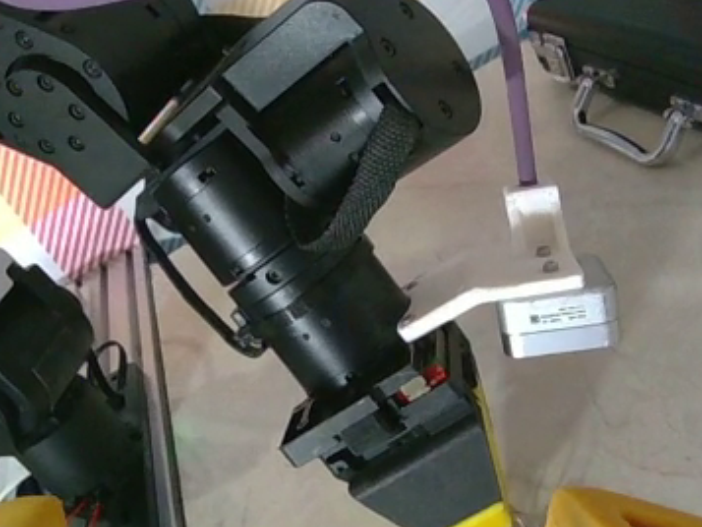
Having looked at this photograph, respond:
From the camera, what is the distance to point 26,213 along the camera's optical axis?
72.6 centimetres

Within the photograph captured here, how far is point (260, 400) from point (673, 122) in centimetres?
30.6

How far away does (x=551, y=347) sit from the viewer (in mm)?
277

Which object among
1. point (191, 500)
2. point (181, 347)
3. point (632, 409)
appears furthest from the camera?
point (181, 347)

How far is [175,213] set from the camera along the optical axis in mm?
264

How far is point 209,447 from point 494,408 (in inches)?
7.15

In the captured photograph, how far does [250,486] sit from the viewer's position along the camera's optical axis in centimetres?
43.6

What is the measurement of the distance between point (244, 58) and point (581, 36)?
0.382 meters

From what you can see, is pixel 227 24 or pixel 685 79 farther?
pixel 685 79

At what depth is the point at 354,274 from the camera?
27.0 cm

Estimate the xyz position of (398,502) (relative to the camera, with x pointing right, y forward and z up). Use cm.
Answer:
(1.7, 29.4, -9.0)

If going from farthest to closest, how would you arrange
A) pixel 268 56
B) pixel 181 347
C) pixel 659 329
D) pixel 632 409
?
pixel 181 347
pixel 659 329
pixel 632 409
pixel 268 56

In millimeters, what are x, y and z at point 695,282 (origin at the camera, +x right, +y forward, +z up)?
(176, 411, -9)

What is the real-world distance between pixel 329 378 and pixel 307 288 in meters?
0.035

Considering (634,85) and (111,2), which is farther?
(634,85)

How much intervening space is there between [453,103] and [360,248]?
0.061 m

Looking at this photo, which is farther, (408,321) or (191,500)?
(191,500)

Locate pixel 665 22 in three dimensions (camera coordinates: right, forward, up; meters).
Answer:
(0.196, 0.493, 0.151)

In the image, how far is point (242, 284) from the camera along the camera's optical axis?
270mm

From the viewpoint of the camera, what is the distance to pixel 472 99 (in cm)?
25.6

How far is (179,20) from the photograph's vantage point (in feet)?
0.900

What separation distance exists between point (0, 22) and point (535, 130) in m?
0.438

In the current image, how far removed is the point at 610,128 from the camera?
55.1 cm
